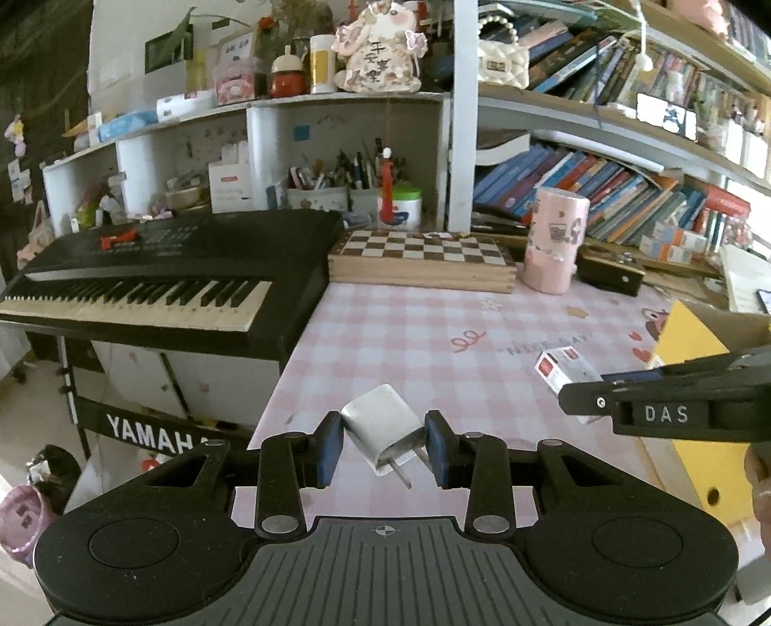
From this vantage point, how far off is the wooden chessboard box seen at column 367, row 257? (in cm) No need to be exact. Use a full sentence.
The wooden chessboard box seen at column 367, row 257 lies at roughly 53 cm from the camera.
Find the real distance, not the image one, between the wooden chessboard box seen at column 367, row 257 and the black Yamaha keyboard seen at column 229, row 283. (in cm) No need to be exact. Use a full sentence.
In the real scene, the wooden chessboard box seen at column 367, row 257 and the black Yamaha keyboard seen at column 229, row 283 are separated by 22 cm, point to point.
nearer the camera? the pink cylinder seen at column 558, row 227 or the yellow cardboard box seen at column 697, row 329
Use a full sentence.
Comparing the pink cylinder seen at column 558, row 227 and the yellow cardboard box seen at column 697, row 329, the smaller distance from the camera belongs to the yellow cardboard box.
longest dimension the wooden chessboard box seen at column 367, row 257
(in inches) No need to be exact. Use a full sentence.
Taking its longest dimension, the wooden chessboard box seen at column 367, row 257 measures about 11 in.
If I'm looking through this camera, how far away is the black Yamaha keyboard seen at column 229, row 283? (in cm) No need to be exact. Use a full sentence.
The black Yamaha keyboard seen at column 229, row 283 lies at roughly 51 cm from the camera.
